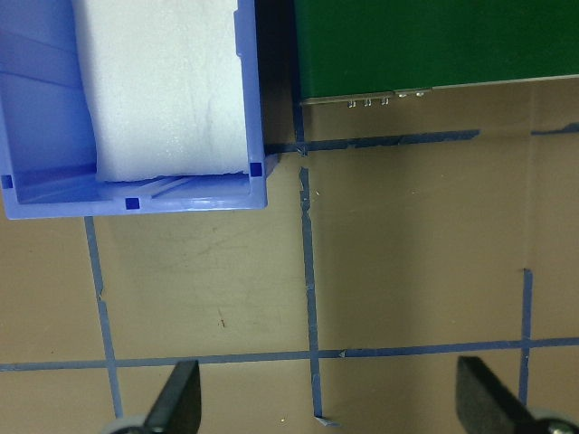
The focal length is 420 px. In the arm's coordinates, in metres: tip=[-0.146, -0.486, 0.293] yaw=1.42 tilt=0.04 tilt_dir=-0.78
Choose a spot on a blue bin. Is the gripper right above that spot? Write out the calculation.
Blue bin: pixel (47, 137)
Spot straight below the gripper: (312, 230)
Gap right in the image ≈ -0.224 m
Gap up in the image ≈ 0.103 m
Image right, in the arm's axes = (cos(yaw), sin(yaw)) = (cos(1.42), sin(1.42)) = (0.150, 0.989)
Image up, in the arm's axes = (-sin(yaw), cos(yaw)) = (-0.989, 0.150)
Move = gap right × image right + gap up × image up = -0.224 × (0.150, 0.989) + 0.103 × (-0.989, 0.150) = (-0.135, -0.206) m
Target = tip + move = (-0.146, -0.486) + (-0.135, -0.206) = (-0.281, -0.692) m
Distance to move = √((-0.135)² + (-0.206)²) = 0.246 m
Lined up (within 0.02 m)? 0.246 ≥ 0.02, so no
